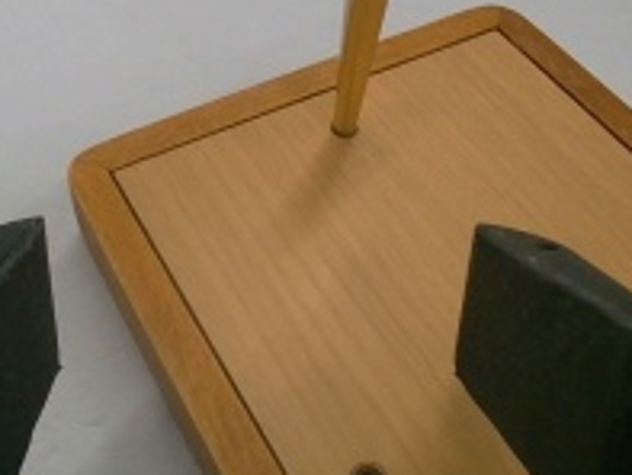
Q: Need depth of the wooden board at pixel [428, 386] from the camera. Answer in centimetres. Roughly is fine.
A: 12
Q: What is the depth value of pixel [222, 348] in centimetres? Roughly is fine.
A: 12
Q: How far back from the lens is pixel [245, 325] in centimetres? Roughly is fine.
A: 12
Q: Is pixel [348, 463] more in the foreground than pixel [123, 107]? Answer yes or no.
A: Yes.
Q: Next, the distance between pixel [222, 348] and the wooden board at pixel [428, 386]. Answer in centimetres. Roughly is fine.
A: 4
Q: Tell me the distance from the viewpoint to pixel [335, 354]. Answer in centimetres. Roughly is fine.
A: 12
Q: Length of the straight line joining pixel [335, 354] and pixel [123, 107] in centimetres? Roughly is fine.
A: 10
